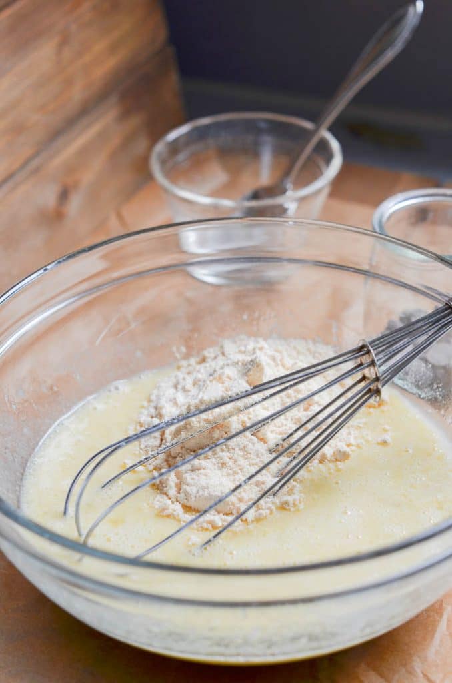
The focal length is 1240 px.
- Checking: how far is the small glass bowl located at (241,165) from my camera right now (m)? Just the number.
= 0.730
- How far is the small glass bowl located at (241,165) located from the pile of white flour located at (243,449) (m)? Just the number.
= 0.269
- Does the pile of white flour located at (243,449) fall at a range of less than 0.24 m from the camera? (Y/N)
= N
